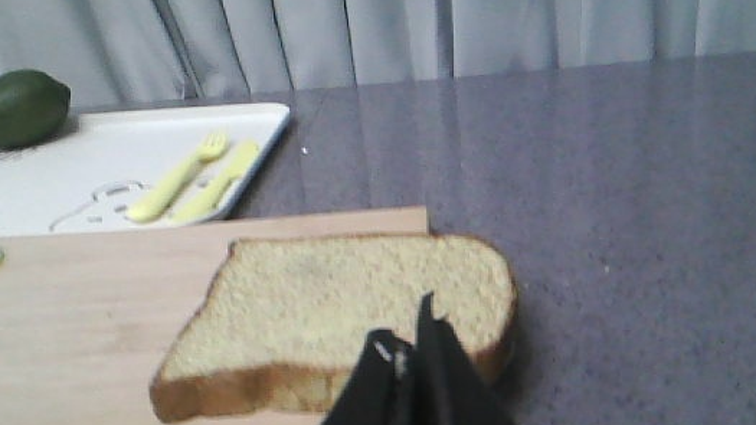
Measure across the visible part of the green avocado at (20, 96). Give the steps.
Actual size: about 7.1 cm
Edges: (20, 69), (20, 147)
Apparent size = 147 - 69 = 78 px
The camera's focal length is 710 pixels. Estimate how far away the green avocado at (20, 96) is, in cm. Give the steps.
Depth = focal length * actual size / apparent size = 710 * 7.1 / 78 = 64.6 cm
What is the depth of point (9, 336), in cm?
34.0
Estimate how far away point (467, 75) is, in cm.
77.6
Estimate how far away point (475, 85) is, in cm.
74.6
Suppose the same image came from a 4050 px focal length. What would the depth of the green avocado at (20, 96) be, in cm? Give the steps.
Depth = focal length * actual size / apparent size = 4050 * 7.1 / 78 = 368.7 cm
